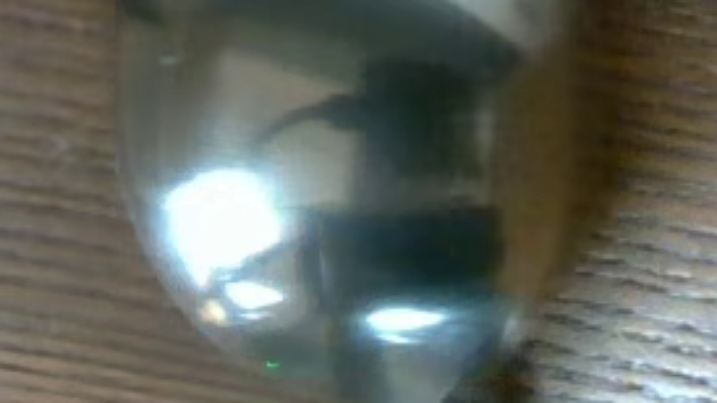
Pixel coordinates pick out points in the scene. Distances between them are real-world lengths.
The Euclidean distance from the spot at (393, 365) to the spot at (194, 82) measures 0.03 metres.
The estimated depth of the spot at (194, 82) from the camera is 0.08 metres.
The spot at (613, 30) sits 0.08 metres from the camera.
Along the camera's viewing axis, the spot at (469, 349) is 0.08 metres out.
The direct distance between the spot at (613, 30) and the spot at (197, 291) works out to 0.05 metres.
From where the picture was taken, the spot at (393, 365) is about 0.08 metres away.
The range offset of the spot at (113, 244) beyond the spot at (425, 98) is 0.02 metres.
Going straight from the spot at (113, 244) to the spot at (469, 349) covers 0.04 metres.
